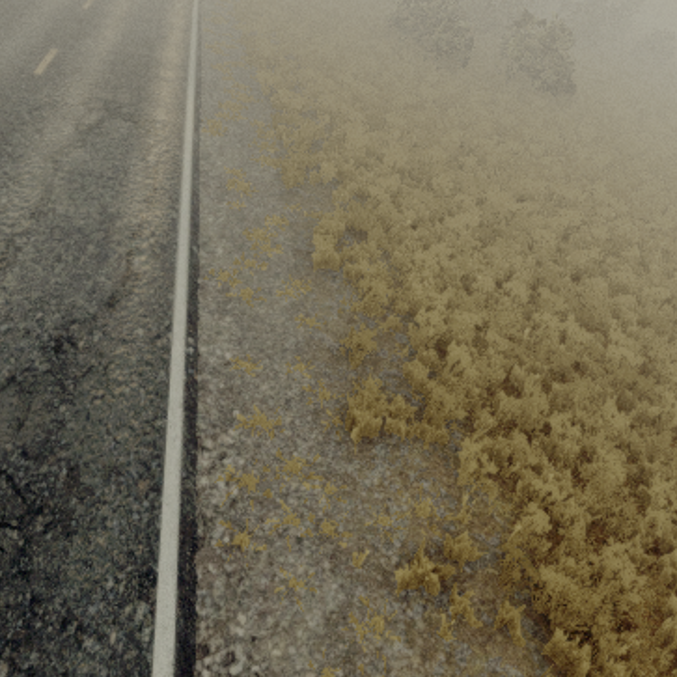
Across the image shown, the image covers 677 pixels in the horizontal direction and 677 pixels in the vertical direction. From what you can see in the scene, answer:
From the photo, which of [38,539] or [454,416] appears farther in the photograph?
[454,416]

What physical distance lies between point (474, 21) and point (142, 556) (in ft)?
114

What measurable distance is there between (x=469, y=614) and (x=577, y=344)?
546 centimetres

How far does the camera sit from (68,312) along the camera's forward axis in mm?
8753

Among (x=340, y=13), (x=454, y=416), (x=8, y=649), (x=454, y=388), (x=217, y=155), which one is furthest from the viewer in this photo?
(x=340, y=13)

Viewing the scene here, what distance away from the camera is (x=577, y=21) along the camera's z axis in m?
33.6

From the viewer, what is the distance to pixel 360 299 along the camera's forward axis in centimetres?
1044

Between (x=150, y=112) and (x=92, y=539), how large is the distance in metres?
11.3

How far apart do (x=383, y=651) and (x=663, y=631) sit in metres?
3.11

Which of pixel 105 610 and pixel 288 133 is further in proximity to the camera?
pixel 288 133

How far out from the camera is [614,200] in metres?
15.1

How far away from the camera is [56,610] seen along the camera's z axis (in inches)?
233

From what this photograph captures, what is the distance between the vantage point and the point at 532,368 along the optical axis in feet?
32.0

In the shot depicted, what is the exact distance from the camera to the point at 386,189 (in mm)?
13663

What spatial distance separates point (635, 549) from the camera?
286 inches

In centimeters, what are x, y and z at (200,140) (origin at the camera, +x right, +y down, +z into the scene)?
(-327, -482, 1428)

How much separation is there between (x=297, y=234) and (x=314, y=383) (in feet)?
13.4

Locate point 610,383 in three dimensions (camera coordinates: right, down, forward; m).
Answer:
(4.49, 0.71, 9.55)

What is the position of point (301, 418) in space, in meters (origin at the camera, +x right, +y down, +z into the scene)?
(-0.44, 0.99, 8.21)

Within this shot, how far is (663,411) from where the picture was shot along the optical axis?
362 inches

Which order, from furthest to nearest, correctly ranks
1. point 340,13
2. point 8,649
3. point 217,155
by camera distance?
1. point 340,13
2. point 217,155
3. point 8,649

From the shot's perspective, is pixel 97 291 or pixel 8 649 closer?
pixel 8 649

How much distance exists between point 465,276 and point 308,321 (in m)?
3.71
